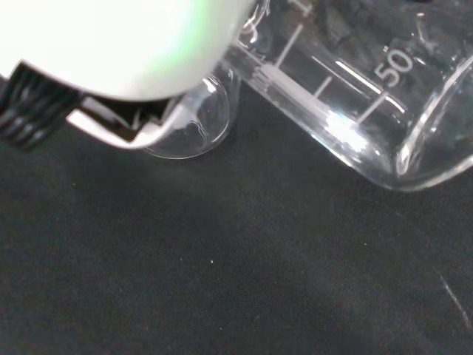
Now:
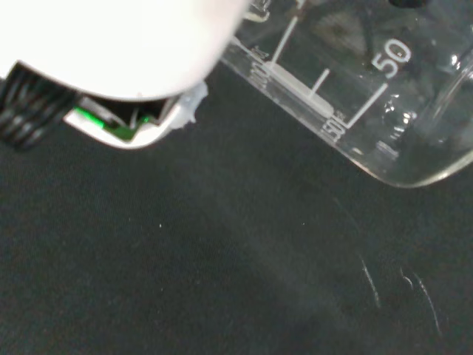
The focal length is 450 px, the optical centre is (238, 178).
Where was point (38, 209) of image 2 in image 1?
[94, 259]
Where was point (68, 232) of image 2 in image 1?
[124, 278]
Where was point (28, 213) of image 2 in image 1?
[86, 264]
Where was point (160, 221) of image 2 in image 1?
[211, 257]
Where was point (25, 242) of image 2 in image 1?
[85, 292]
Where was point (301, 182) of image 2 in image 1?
[354, 199]
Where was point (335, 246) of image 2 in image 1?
[405, 264]
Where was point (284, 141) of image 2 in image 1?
[330, 160]
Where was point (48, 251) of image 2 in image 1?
[107, 298]
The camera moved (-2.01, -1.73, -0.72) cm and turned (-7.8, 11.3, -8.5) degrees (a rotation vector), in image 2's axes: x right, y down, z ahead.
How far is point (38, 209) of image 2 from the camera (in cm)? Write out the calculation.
Same point in image 1: (94, 259)
Lens distortion: small
Corrected for the turn = (94, 259) rotated by (7.8, -11.3, 8.5) degrees = (-16, 171)
Shift in x = -16 - 38 = -54 px
Pixels from centre = -16 - 238 = -254 px
Depth = (focal length * move right - pixels from centre * move ahead) / shift = (450 * (-2.01) - (-254) * (-0.72)) / (-54) = (-904.5 - 182.88) / (-54) = -1087.38 / (-54) = 20.1 cm
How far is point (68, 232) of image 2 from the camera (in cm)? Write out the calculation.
Same point in image 1: (124, 278)
Lens distortion: small
Corrected for the turn = (124, 278) rotated by (7.8, -11.3, 8.5) degrees = (17, 195)
Shift in x = 17 - 68 = -51 px
Pixels from centre = 17 - 238 = -221 px
Depth = (focal length * move right - pixels from centre * move ahead) / shift = (450 * (-2.01) - (-221) * (-0.72)) / (-51) = (-904.5 - 159.12) / (-51) = -1063.62 / (-51) = 20.9 cm
